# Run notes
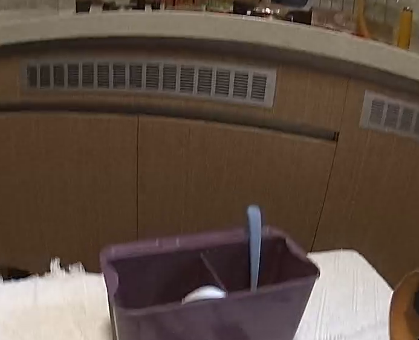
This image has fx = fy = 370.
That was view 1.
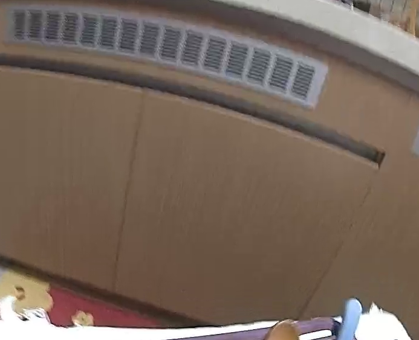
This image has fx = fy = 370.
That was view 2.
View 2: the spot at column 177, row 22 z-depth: 0.595 meters
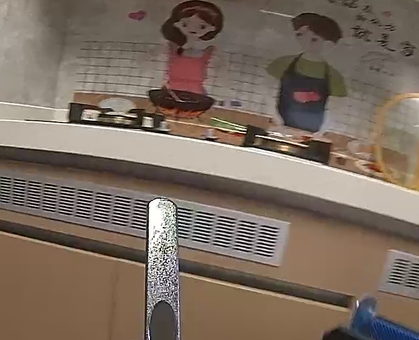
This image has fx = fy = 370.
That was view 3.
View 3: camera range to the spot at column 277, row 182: 0.599 meters
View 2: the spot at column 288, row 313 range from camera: 0.807 meters
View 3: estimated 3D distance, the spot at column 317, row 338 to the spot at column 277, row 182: 0.304 meters
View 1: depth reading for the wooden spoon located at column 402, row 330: 0.192 meters
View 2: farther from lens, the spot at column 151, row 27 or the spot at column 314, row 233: The spot at column 314, row 233
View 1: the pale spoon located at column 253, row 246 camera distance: 0.364 meters
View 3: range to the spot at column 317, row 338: 0.628 meters
